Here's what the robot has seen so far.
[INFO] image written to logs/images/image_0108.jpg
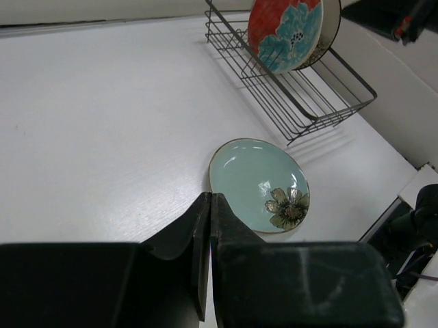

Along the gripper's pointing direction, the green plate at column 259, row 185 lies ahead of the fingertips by 21.0 cm.
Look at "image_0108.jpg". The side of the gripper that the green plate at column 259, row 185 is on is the right.
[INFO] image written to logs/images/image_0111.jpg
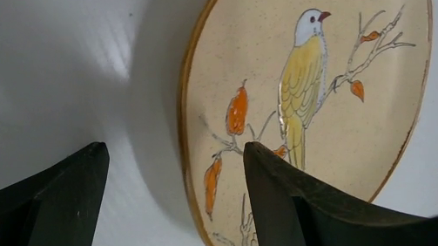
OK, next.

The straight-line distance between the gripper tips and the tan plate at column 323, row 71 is 10.6 cm.
